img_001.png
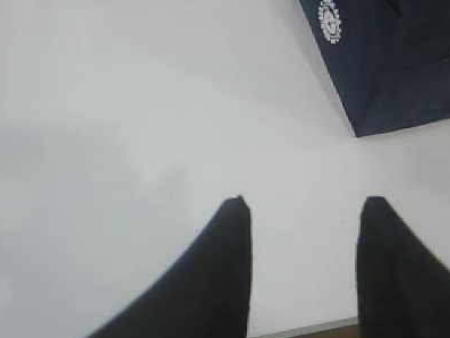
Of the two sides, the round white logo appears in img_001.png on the right.
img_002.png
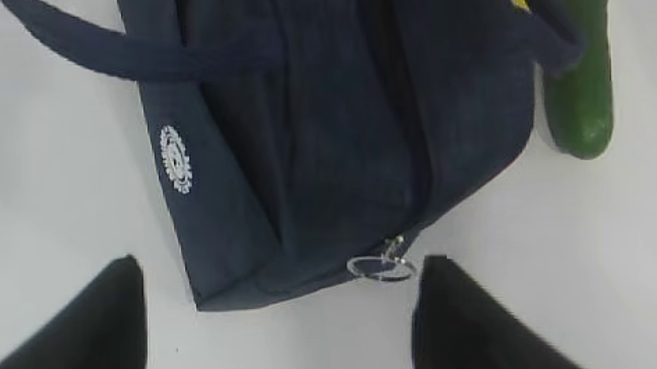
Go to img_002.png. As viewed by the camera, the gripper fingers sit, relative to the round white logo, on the right.
